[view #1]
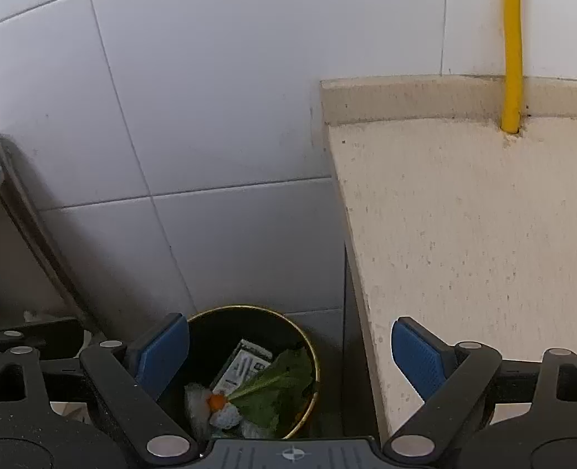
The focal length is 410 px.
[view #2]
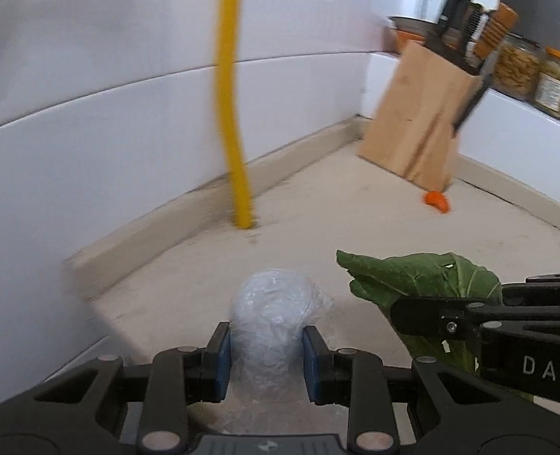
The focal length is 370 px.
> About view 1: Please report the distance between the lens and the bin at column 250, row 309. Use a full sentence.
The bin at column 250, row 309 sits 58.0 cm from the camera.
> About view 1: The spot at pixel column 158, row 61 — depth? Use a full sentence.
Looking through the camera, the spot at pixel column 158, row 61 is about 35.6 cm away.
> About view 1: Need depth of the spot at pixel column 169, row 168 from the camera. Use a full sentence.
The picture puts the spot at pixel column 169, row 168 at a depth of 44.2 cm.
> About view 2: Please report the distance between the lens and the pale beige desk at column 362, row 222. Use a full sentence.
Measured from the camera, the pale beige desk at column 362, row 222 is 44.1 cm away.
